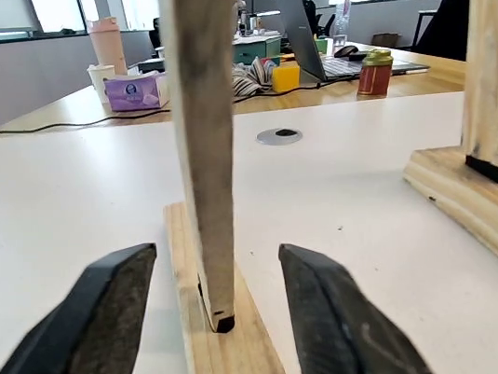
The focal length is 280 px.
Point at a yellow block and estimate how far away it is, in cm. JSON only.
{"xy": [286, 76], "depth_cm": 64.0}
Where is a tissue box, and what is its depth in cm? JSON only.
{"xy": [139, 92], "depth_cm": 65.6}
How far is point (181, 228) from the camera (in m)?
0.190
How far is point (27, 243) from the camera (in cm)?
22.7
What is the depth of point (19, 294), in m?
0.183
